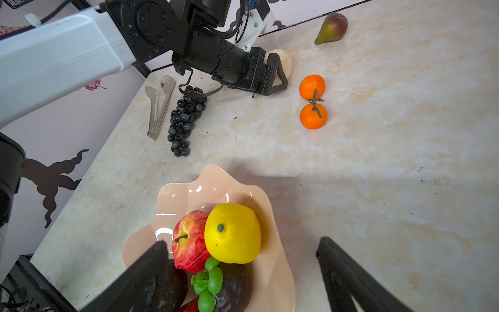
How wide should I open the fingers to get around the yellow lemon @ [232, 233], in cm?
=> ~6.1 cm
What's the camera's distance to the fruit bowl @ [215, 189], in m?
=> ~0.280 m
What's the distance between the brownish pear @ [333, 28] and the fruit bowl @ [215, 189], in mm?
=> ~376 mm
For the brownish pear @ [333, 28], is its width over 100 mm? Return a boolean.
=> false
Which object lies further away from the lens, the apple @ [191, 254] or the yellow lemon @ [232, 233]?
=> the apple
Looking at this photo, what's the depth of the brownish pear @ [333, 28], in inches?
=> ~14.0 in
